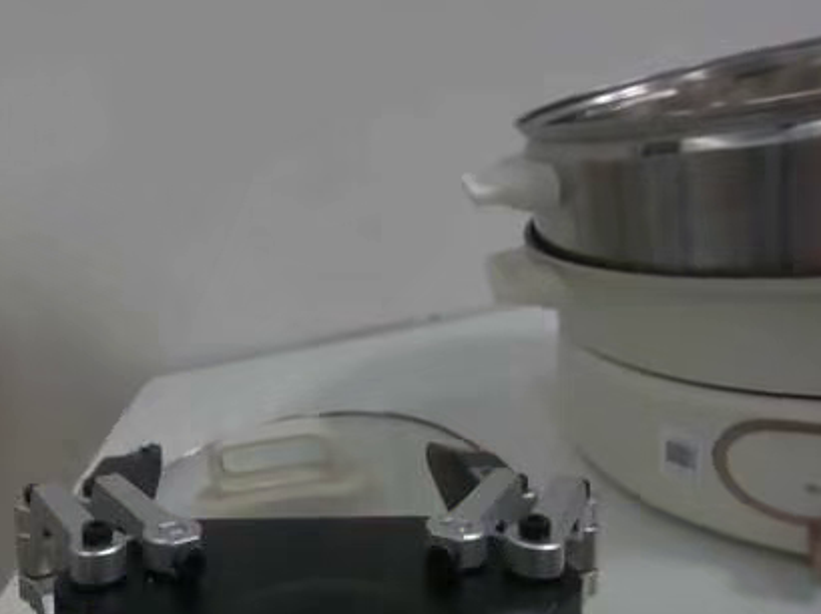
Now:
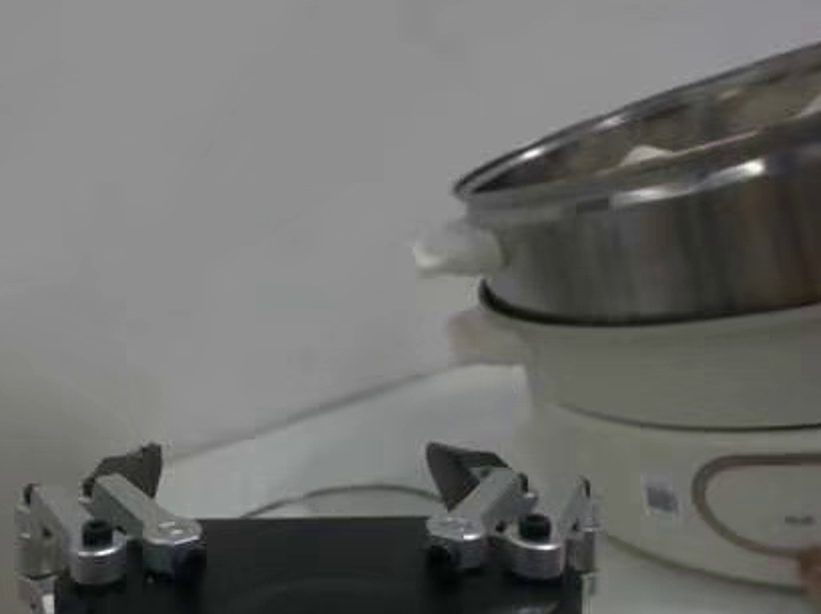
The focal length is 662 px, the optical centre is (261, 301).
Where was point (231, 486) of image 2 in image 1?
[244, 398]
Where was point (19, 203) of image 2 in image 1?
[65, 91]
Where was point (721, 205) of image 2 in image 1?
[800, 160]
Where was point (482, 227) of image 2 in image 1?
[543, 161]
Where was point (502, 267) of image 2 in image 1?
[558, 204]
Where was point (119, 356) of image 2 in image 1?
[148, 259]
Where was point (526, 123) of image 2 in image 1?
[597, 72]
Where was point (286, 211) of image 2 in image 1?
[334, 133]
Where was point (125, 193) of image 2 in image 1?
[173, 94]
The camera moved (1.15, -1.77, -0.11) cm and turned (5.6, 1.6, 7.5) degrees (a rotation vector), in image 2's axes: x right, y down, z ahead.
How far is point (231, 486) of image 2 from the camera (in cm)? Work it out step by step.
Same point in image 1: (244, 398)
Lens distortion: small
Without the rotation = (244, 398) rotated by (-5.6, -1.6, -7.5) degrees = (242, 468)
Shift in y = 468 - 486 = -18 px
Pixels from centre = 468 - 301 = 167 px
Depth = (focal length * move down - pixels from centre * move ahead) / shift = (662 * (-1.77) - 167 * (-0.11)) / (-18) = (-1171.74 - (-18.37)) / (-18) = -1153.37 / (-18) = 64.1 cm
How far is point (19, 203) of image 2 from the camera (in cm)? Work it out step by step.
Same point in image 1: (65, 91)
Lens distortion: small
Without the rotation = (65, 91) rotated by (-5.6, -1.6, -7.5) degrees = (28, 186)
Shift in y = 186 - 203 = -17 px
Pixels from centre = 186 - 301 = -115 px
Depth = (focal length * move down - pixels from centre * move ahead) / shift = (662 * (-1.77) - (-115) * (-0.11)) / (-17) = (-1171.74 - 12.65) / (-17) = -1184.39 / (-17) = 69.7 cm
